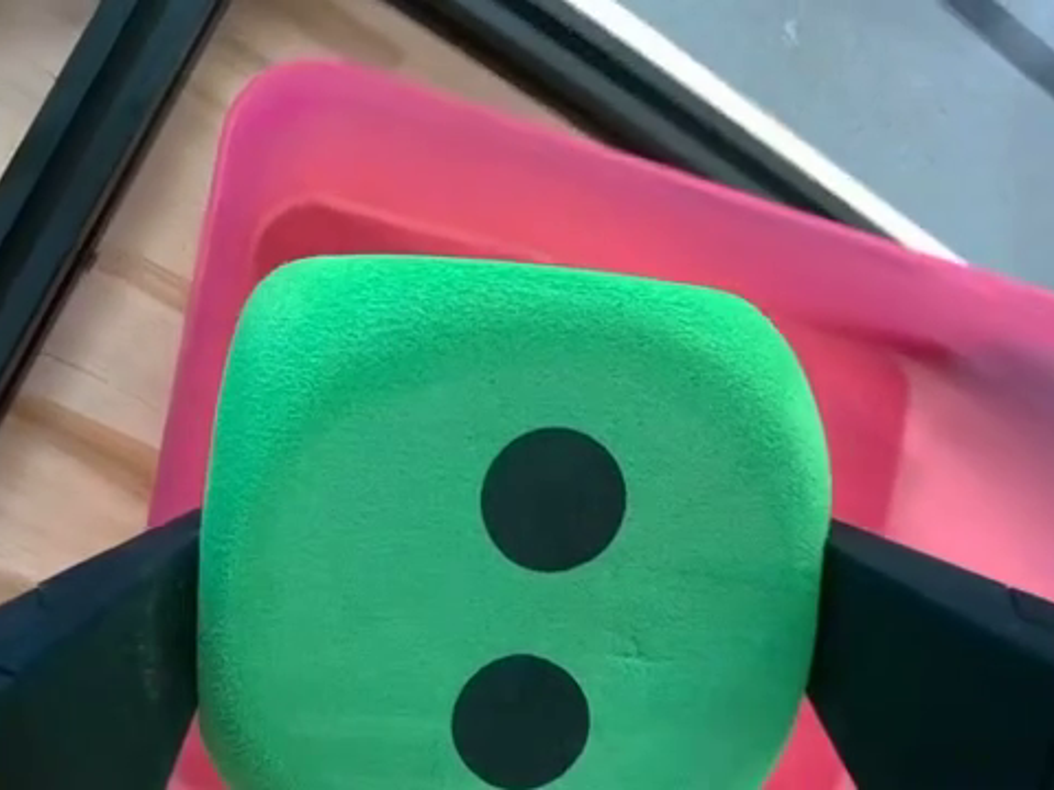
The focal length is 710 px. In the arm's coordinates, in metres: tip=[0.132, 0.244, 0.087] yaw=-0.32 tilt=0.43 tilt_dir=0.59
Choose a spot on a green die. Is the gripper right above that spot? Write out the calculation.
Green die: at (519, 505)
Where the gripper would land: (499, 525)
Gap right in the picture ≈ -0.007 m, ignoring height (the point only appears right of the landing spot because of the viewpoint)
Gap up in the picture ≈ 0.007 m
Picture right, in the arm's axes = (cos(yaw), sin(yaw)) = (cos(-0.32), sin(-0.32)) = (0.949, -0.315)
Picture up, in the arm's axes = (-sin(yaw), cos(yaw)) = (0.315, 0.949)
Move = gap right * picture right + gap up * picture up = -0.007 * (0.949, -0.315) + 0.007 * (0.315, 0.949) = (-0.004, 0.009) m
Target = tip + move = (0.132, 0.244) + (-0.004, 0.009) = (0.128, 0.253) m
Length of the move = sqrt((-0.004)^2 + 0.009^2) = 0.010 m
Lined up (within 0.02 m)? 0.010 < 0.02, so yes
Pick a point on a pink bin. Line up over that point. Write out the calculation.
Pink bin: at (372, 165)
Where the gripper would land: (499, 525)
Gap right in the picture ≈ -0.004 m
Gap up in the picture ≈ 0.081 m
Picture right, in the arm's axes = (cos(yaw), sin(yaw)) = (cos(-0.32), sin(-0.32)) = (0.949, -0.315)
Picture up, in the arm's axes = (-sin(yaw), cos(yaw)) = (0.315, 0.949)
Move = gap right * picture right + gap up * picture up = -0.004 * (0.949, -0.315) + 0.081 * (0.315, 0.949) = (0.022, 0.078) m
Target = tip + move = (0.132, 0.244) + (0.022, 0.078) = (0.154, 0.322) m
Length of the move = sqrt(0.022^2 + 0.078^2) = 0.081 m
Lined up before the move (within 0.02 m)? 0.081 >= 0.02, so no
